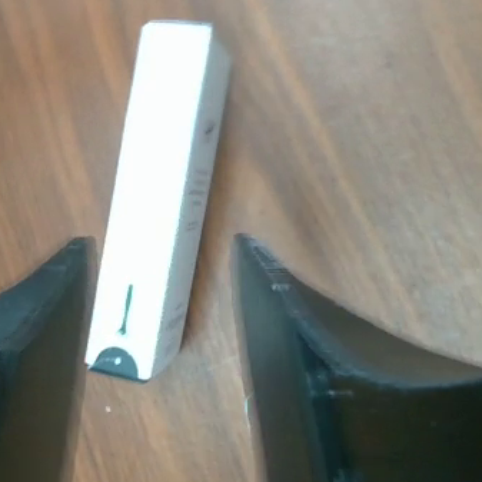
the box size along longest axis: 16.7 cm
